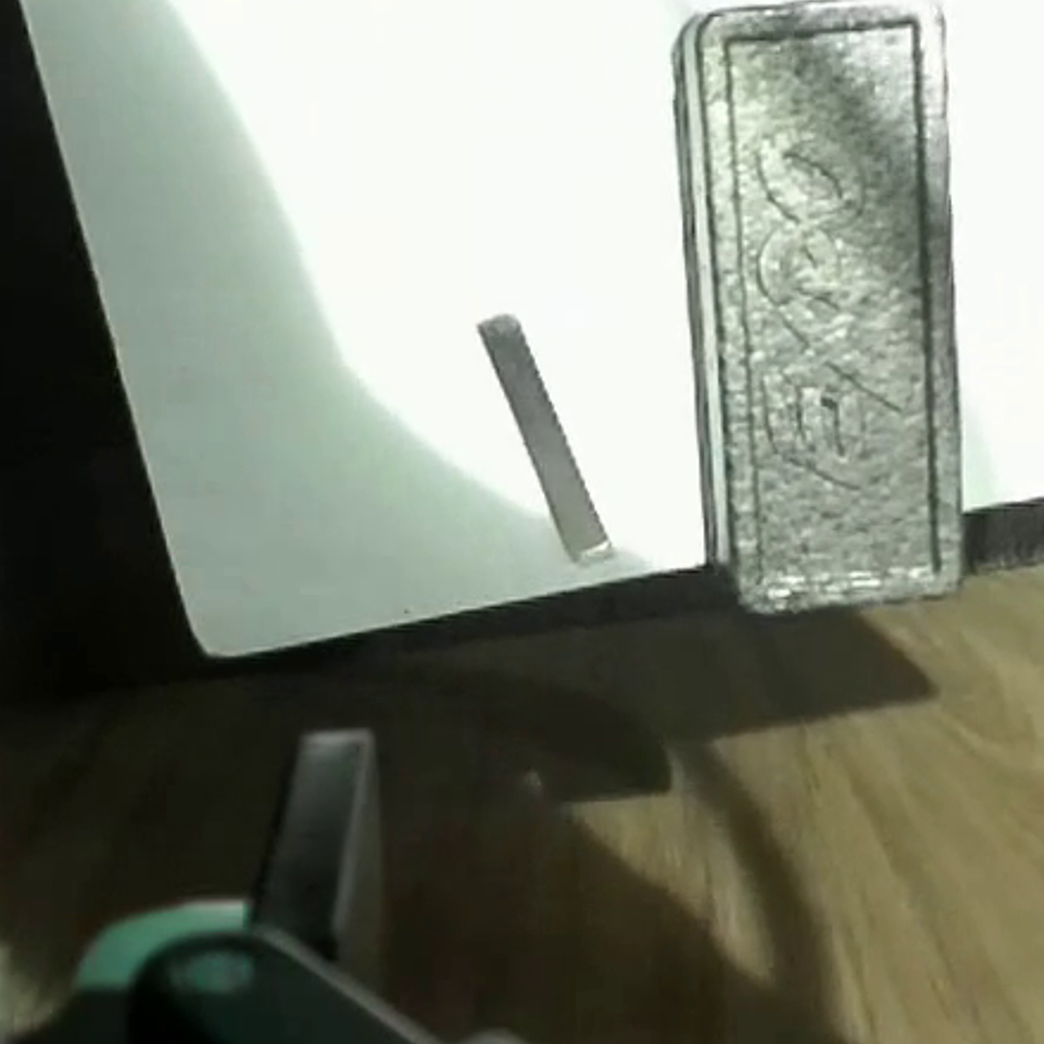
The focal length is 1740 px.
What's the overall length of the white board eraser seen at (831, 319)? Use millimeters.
124 millimeters
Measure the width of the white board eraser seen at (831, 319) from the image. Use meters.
0.054 meters
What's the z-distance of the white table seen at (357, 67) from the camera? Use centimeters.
38.4 centimeters
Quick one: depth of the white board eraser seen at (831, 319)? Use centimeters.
36.2 centimeters
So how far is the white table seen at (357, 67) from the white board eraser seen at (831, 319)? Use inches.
4.7 inches
